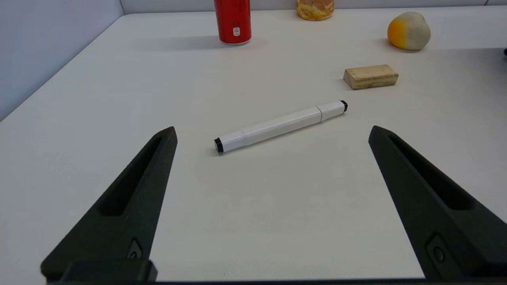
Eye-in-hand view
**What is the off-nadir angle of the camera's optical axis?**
47 deg

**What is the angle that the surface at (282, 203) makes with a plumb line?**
90 deg

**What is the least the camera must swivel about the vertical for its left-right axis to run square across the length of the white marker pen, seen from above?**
69 deg

